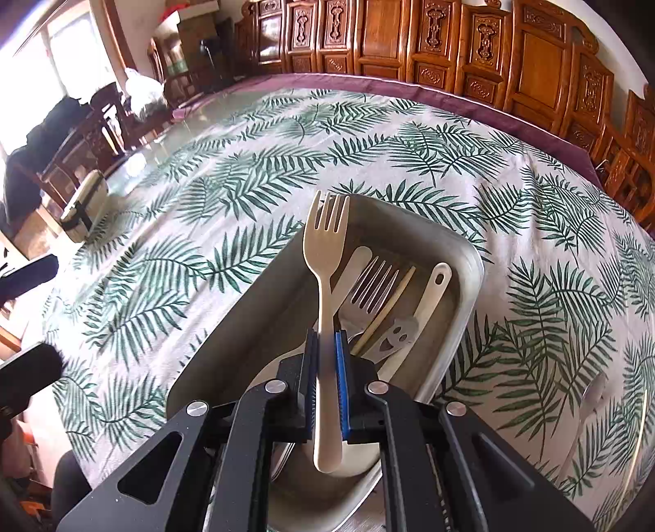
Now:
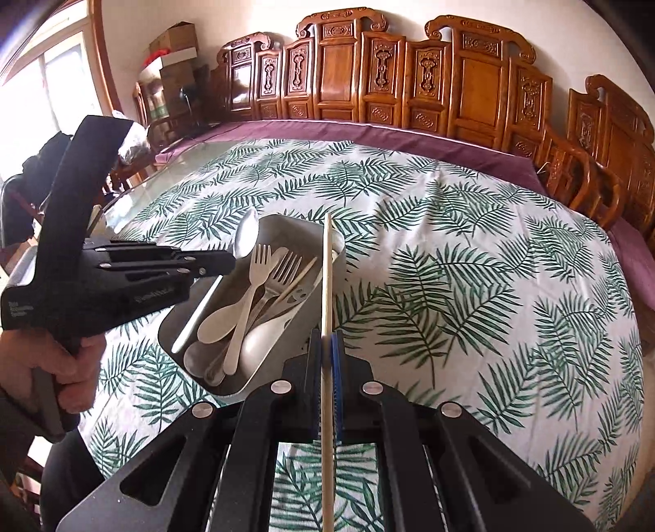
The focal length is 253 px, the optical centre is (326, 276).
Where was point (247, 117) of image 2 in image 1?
[276, 70]
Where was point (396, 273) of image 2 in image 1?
[515, 303]
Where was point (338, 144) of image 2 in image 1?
[402, 101]
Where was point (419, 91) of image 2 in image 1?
[475, 58]
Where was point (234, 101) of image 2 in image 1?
[262, 54]
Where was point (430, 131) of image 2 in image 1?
[485, 101]
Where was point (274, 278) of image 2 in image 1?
[353, 303]
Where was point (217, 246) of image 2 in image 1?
[251, 232]
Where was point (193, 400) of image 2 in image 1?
hidden
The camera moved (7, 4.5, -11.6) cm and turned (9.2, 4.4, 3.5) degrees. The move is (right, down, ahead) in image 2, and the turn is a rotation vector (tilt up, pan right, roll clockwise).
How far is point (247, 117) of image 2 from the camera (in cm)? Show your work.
Same point in image 1: (276, 70)
Lens distortion: too large to triangulate
Depth ~ 138.3 cm
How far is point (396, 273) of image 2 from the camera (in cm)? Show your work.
Same point in image 1: (515, 303)
Lens distortion: too large to triangulate
Depth ~ 29.8 cm
